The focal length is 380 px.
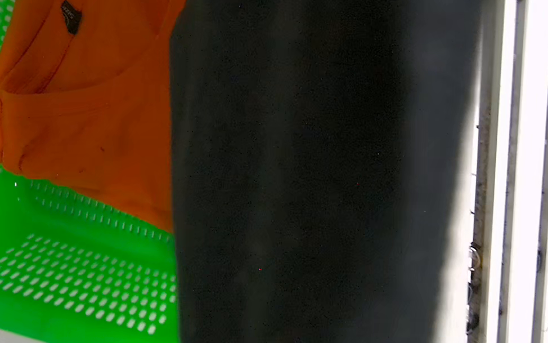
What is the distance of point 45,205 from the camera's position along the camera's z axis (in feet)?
1.04

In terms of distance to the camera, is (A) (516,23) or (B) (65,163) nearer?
(B) (65,163)

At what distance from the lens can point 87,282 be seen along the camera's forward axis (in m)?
0.27

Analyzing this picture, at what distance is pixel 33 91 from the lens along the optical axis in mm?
280

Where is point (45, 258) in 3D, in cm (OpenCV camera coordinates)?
(-17.3, 6.2, 27.7)

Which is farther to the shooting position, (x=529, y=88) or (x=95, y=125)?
(x=529, y=88)

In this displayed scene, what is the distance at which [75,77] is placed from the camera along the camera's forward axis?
289mm

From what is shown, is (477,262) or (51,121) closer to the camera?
(51,121)

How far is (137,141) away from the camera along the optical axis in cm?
28.8

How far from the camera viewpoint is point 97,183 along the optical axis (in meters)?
0.29

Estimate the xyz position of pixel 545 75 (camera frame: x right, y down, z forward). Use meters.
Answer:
(0.223, -0.074, 0.322)

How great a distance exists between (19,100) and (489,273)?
15.75 inches

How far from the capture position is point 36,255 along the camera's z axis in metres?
0.28

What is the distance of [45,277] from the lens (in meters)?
0.26

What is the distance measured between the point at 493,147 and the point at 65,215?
0.37 meters

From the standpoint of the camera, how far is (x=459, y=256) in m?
0.33

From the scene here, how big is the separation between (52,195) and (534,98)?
1.354 ft

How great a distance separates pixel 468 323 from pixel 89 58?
1.246 feet

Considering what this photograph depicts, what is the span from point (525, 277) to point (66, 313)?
14.39 inches

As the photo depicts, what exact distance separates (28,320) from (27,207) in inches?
4.32

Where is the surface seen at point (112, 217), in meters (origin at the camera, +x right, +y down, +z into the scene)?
(-0.139, 0.037, 0.317)
